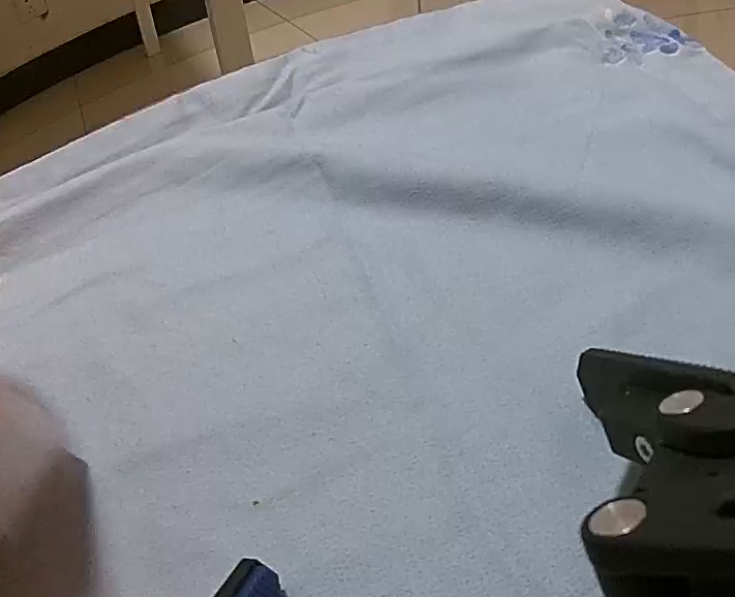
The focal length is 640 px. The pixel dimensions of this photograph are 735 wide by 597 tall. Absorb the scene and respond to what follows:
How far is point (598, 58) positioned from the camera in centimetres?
23.8

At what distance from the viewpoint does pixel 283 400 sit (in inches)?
6.00

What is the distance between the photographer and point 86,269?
202mm

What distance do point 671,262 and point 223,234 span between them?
0.441ft

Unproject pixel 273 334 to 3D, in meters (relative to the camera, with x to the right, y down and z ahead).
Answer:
(-0.025, 0.009, 0.168)

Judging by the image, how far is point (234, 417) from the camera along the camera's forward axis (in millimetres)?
151

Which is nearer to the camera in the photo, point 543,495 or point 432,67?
point 543,495

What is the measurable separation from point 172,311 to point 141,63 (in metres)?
1.69

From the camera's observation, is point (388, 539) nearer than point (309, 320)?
Yes

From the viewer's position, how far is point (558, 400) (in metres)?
0.14

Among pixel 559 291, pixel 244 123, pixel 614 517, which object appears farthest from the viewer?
pixel 244 123

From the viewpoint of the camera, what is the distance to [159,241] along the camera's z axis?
0.667 ft

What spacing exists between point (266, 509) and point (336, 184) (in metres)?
0.11

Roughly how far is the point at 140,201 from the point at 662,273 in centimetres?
17.4

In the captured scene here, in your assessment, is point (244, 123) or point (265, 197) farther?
point (244, 123)

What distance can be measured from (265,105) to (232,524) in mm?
168

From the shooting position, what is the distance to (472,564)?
11.6cm

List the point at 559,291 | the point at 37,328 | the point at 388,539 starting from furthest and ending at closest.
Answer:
the point at 37,328 > the point at 559,291 > the point at 388,539

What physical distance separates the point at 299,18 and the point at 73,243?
5.421 feet

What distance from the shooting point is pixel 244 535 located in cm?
12.9

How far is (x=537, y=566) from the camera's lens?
0.11 meters

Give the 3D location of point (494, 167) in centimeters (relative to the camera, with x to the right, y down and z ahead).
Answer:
(3.9, -4.2, 19.7)

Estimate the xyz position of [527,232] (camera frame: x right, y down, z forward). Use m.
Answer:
(0.045, -0.019, 0.176)
